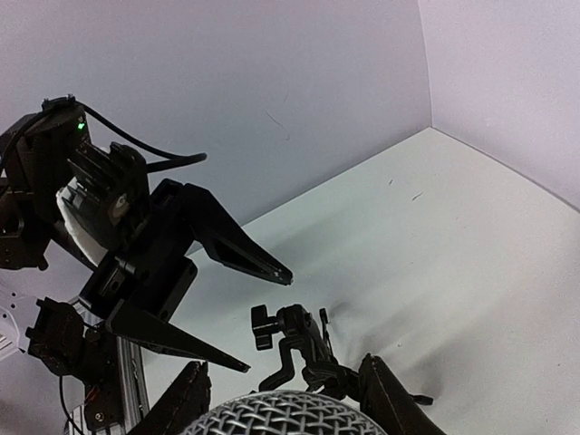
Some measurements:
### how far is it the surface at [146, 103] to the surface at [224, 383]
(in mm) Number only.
403

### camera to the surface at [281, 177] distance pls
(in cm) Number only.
56.9

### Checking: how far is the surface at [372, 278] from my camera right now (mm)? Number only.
409

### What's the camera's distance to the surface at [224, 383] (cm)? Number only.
35.7

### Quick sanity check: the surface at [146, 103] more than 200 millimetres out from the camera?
yes

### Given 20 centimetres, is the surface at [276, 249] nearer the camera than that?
no

